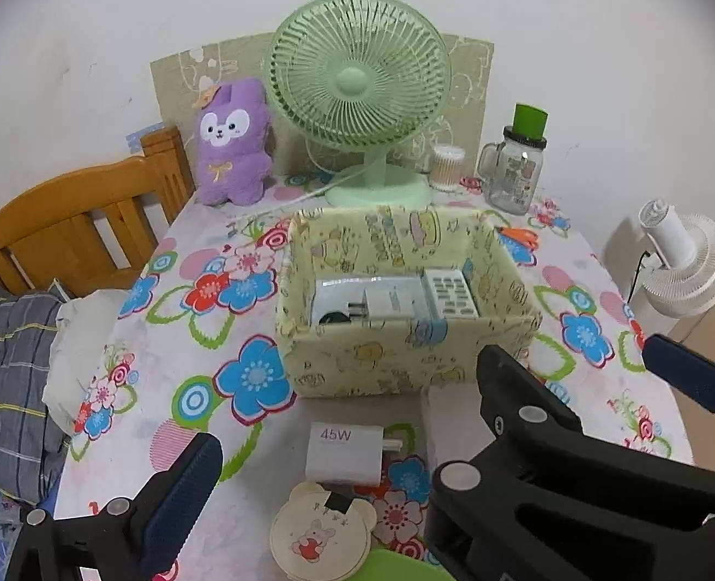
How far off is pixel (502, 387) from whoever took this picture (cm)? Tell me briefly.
Pixel (502, 387) is at a depth of 9.0 centimeters.

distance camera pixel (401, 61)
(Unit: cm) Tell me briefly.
Pixel (401, 61) appears at a camera distance of 29.3 centimeters.

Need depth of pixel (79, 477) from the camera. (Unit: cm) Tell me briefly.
The distance from the camera to pixel (79, 477) is 20.4 centimeters.

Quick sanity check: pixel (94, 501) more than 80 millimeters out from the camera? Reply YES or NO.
YES.

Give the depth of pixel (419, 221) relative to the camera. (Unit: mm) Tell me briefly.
Pixel (419, 221) is at a depth of 329 millimeters.

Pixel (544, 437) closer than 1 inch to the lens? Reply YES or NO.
NO.

